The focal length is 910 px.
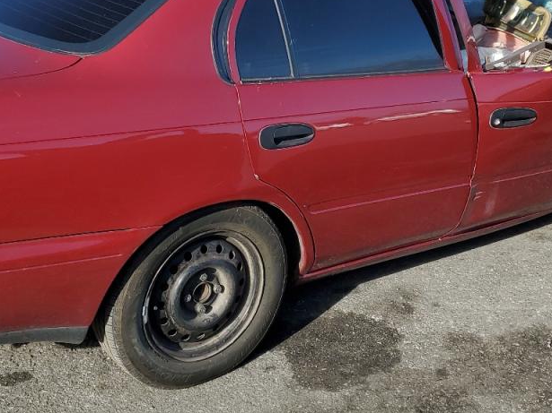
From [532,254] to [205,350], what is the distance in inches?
74.4

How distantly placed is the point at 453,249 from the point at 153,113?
2111 millimetres

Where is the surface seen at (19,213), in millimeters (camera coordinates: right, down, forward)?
(-722, 20, 2550)

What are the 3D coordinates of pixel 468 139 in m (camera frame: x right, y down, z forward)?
(0.73, -0.26, 3.47)

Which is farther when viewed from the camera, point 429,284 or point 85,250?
point 429,284

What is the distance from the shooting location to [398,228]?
11.4 feet

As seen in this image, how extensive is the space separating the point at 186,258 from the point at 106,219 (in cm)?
41

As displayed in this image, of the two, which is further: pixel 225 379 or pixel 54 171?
pixel 225 379

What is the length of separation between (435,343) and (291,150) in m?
1.08

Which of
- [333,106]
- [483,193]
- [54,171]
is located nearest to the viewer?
[54,171]

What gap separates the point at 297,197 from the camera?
10.1 feet

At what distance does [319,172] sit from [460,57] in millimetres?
797

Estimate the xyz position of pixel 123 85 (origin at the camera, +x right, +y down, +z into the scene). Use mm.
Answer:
(-454, -361, 2683)

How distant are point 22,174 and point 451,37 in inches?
68.2

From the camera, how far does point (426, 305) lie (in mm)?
3834

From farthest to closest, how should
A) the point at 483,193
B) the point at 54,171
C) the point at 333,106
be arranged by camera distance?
the point at 483,193
the point at 333,106
the point at 54,171

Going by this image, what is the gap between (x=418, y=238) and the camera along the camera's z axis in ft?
11.9

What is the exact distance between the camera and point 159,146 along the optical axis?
8.86 feet

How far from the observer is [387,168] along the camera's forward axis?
3.27 m

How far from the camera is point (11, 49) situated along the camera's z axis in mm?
2759

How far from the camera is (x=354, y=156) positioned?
10.3 feet

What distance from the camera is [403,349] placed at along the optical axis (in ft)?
11.5

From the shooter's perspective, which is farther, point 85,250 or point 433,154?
point 433,154
